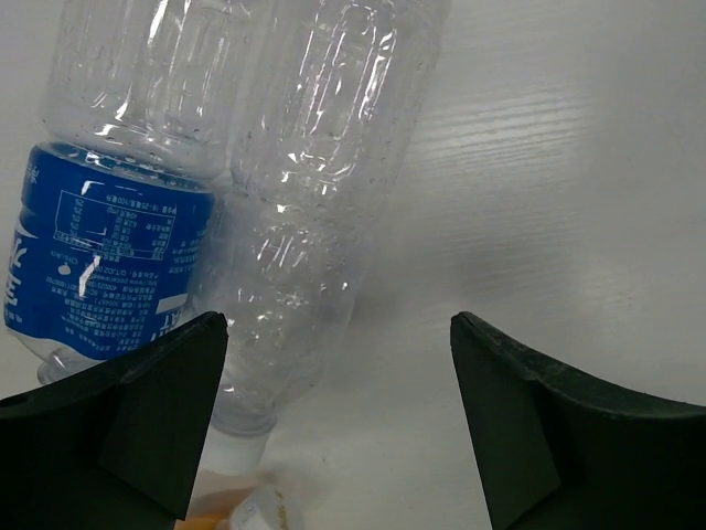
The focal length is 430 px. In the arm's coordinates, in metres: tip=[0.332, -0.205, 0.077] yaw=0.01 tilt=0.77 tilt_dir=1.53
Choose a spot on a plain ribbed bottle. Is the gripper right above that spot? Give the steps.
Plain ribbed bottle: at (316, 198)
Where the gripper would land: (339, 287)
Gap right in the picture ≈ -0.011 m
Gap up in the picture ≈ 0.044 m
Picture right, in the arm's axes = (cos(yaw), sin(yaw)) = (cos(0.01), sin(0.01)) = (1.000, 0.010)
Picture up, in the arm's axes = (-sin(yaw), cos(yaw)) = (-0.010, 1.000)
Move = gap right * picture right + gap up * picture up = -0.011 * (1.000, 0.010) + 0.044 * (-0.010, 1.000) = (-0.011, 0.044) m
Target = tip + move = (0.332, -0.205) + (-0.011, 0.044) = (0.321, -0.161) m
Length of the move = sqrt((-0.011)^2 + 0.044^2) = 0.045 m
Lined up (within 0.02 m)? 0.045 >= 0.02, so no
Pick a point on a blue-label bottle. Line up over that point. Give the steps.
Blue-label bottle: at (110, 258)
Where the gripper would land: (339, 287)
Gap right in the picture ≈ -0.079 m
Gap up in the picture ≈ 0.021 m
Picture right, in the arm's axes = (cos(yaw), sin(yaw)) = (cos(0.01), sin(0.01)) = (1.000, 0.010)
Picture up, in the arm's axes = (-sin(yaw), cos(yaw)) = (-0.010, 1.000)
Move = gap right * picture right + gap up * picture up = -0.079 * (1.000, 0.010) + 0.021 * (-0.010, 1.000) = (-0.079, 0.020) m
Target = tip + move = (0.332, -0.205) + (-0.079, 0.020) = (0.253, -0.185) m
Length of the move = sqrt((-0.079)^2 + 0.020^2) = 0.081 m
Lined up before moving (within 0.02 m)? 0.081 >= 0.02, so no
